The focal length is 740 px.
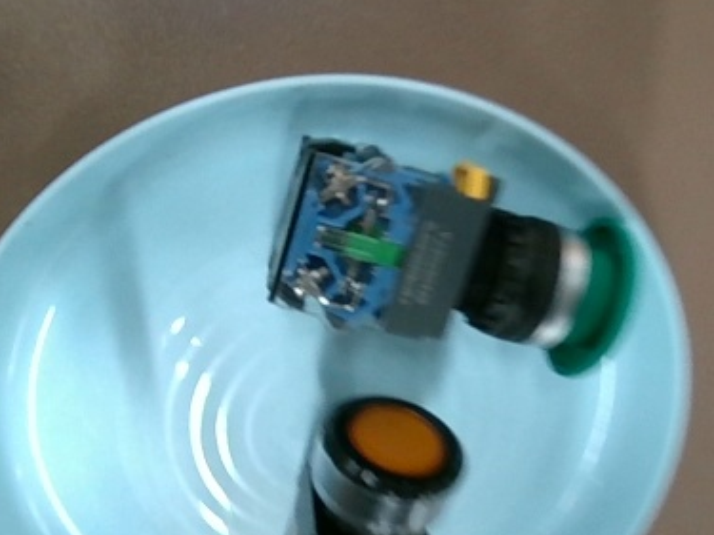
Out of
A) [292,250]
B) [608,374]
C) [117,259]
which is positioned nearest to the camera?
[292,250]

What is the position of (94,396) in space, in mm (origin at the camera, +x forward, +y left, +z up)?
(184, 66, -33)

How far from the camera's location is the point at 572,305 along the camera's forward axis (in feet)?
0.542

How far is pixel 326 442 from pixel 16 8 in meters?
0.114

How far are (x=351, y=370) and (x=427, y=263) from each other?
50mm

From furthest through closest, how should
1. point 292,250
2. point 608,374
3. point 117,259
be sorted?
1. point 608,374
2. point 117,259
3. point 292,250

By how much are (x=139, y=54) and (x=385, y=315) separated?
7.8 cm

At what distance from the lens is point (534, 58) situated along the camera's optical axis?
17.8cm

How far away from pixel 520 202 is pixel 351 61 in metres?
0.051

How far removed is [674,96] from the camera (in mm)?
186

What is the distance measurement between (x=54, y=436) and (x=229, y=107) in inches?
3.78

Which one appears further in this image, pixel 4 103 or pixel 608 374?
pixel 608 374

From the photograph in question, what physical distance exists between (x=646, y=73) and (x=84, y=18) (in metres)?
0.130

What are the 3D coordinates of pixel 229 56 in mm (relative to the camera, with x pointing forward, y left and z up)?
(168, 28, 46)

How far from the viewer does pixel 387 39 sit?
172 millimetres

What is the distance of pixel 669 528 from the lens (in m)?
0.234

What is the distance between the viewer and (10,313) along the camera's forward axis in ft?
0.546

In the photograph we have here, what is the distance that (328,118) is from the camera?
16.6 cm

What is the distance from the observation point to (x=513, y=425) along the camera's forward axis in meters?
0.208

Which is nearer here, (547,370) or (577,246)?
(577,246)

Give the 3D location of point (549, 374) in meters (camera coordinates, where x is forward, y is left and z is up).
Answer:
(0.203, -0.054, -0.030)

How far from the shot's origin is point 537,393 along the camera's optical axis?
0.672 feet
